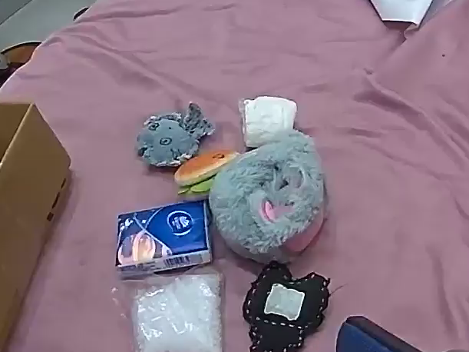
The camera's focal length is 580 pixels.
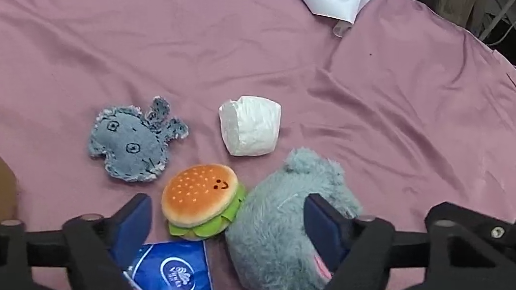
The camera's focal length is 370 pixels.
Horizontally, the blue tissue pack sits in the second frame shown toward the left.
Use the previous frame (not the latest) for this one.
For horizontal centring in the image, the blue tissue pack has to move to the right.
